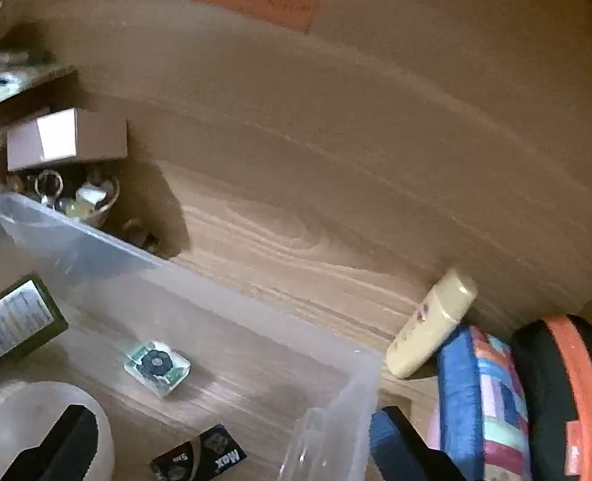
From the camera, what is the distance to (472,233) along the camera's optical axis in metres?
0.28

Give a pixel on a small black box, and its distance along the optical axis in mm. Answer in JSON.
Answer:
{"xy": [199, 462], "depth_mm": 174}

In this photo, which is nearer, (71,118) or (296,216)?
(71,118)

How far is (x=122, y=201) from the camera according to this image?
0.32 meters

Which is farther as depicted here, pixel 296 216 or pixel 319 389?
pixel 296 216

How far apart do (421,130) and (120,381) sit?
263mm

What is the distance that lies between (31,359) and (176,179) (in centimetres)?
18.1

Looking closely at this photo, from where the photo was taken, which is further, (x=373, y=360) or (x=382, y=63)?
(x=382, y=63)

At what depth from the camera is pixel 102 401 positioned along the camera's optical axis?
19.1cm

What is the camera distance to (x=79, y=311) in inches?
9.20

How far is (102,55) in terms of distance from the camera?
26.0 cm

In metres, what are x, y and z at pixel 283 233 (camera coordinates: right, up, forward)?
(-0.010, 0.006, 0.315)

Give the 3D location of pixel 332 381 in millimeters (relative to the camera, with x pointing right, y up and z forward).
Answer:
(23, -81, 214)

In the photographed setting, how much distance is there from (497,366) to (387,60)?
230mm

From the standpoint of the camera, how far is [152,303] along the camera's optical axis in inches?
8.51

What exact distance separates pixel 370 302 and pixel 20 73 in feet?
1.13

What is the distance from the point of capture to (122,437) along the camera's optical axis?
0.18m

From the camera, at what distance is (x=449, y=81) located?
0.778 ft
